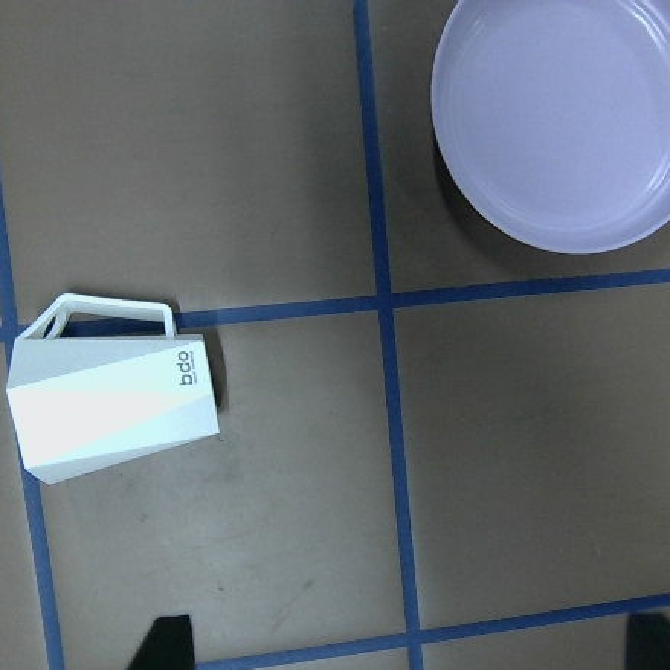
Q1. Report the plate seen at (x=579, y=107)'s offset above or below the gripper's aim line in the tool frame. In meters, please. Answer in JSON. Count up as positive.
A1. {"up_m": 0.200}

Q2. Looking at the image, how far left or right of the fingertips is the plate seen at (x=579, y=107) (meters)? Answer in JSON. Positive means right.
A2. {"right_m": 0.138}

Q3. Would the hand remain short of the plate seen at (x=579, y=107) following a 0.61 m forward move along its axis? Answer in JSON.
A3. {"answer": false}

